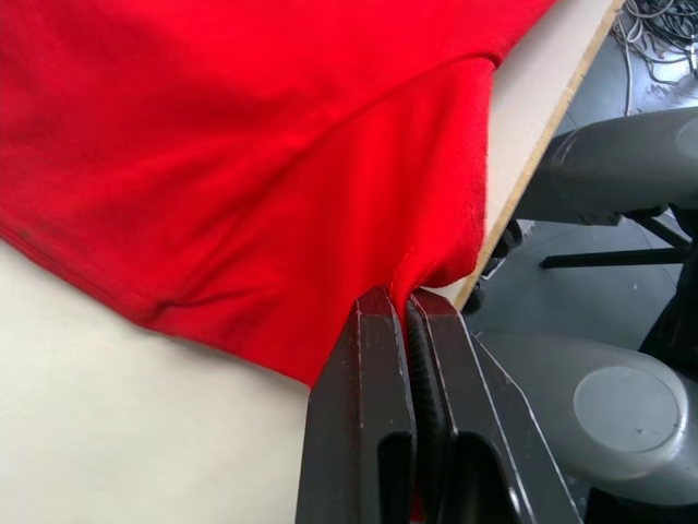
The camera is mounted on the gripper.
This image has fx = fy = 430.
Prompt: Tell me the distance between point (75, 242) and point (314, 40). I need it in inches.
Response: Roughly 4.0 inches.

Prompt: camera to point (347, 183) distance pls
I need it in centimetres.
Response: 12.9 centimetres from the camera.

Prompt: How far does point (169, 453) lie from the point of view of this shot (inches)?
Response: Somewhere near 5.2 inches.

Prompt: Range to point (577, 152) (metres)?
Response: The depth is 0.375 metres.

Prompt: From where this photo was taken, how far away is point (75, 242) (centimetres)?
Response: Around 12.6 centimetres.

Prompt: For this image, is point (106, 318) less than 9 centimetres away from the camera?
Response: No.

